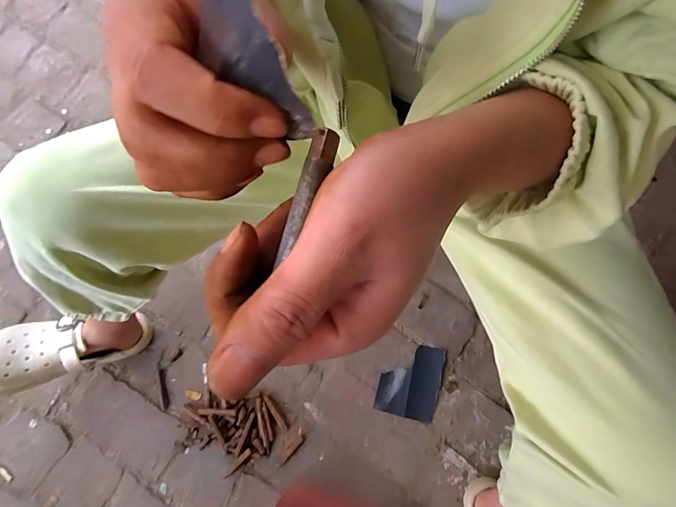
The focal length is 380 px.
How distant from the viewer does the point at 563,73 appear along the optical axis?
17.8 centimetres

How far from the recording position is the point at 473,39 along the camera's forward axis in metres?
0.202

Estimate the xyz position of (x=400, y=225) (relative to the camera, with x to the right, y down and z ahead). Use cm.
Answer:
(2.1, -0.9, 12.5)

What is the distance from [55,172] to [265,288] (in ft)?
1.067

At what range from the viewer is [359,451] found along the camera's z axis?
71.3cm

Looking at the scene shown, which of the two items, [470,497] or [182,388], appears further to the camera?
[182,388]

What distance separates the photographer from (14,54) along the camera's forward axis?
94.3 cm

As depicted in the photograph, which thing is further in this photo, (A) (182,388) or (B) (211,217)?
(A) (182,388)

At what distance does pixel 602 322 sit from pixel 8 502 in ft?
3.299

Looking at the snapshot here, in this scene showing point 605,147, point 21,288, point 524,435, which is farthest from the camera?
point 21,288

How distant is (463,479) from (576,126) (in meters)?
0.698

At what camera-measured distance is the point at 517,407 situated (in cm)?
37.4

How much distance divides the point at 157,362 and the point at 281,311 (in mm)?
755

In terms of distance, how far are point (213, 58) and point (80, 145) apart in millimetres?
297

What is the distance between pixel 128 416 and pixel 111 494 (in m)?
0.135

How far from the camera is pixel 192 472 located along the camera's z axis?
0.718 metres

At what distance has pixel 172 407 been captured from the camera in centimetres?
74.6

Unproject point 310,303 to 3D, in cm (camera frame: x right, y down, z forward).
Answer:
(-0.8, 1.5, 11.8)

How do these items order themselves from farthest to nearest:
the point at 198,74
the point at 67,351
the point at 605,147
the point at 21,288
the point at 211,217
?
1. the point at 21,288
2. the point at 67,351
3. the point at 211,217
4. the point at 605,147
5. the point at 198,74

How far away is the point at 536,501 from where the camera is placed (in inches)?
15.58

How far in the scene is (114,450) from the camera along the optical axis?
731mm

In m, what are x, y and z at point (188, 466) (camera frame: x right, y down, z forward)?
(-0.275, 0.395, 0.720)
